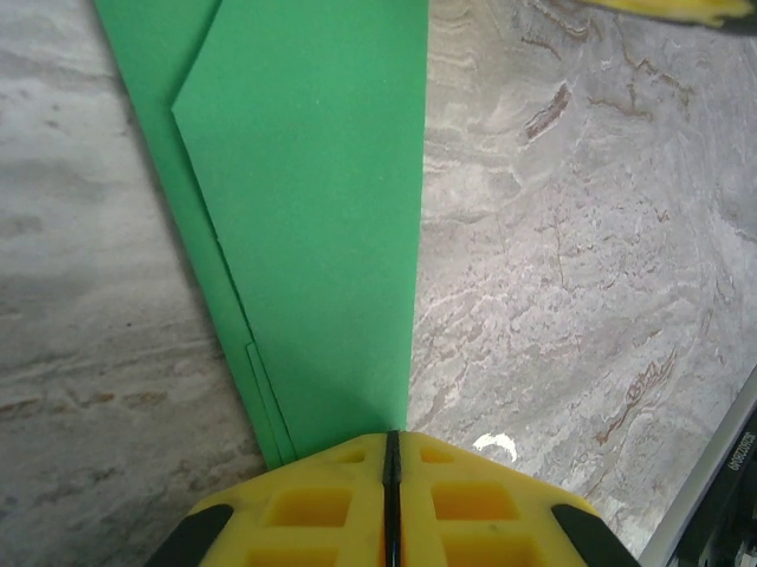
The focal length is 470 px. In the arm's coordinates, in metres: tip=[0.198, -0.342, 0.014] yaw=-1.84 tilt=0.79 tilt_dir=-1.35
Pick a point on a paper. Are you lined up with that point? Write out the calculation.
Paper: pixel (321, 213)
Where the gripper would land if it went straight down: (378, 452)
Error right in the picture ≈ -0.015 m
Error up in the picture ≈ 0.049 m
Picture right, in the arm's axes = (cos(yaw), sin(yaw)) = (cos(-1.84), sin(-1.84)) = (-0.266, -0.964)
Picture up, in the arm's axes = (-sin(yaw), cos(yaw)) = (0.964, -0.266)
Move = error right · picture right + error up · picture up = -0.015 · (-0.266, -0.964) + 0.049 · (0.964, -0.266) = (0.051, 0.001) m
Goal = tip + move = (0.198, -0.342) + (0.051, 0.001) = (0.249, -0.341) m
Length of the move = √(0.051² + 0.001²) = 0.051 m
Lined up (within 0.02 m)? 0.051 ≥ 0.02, so no
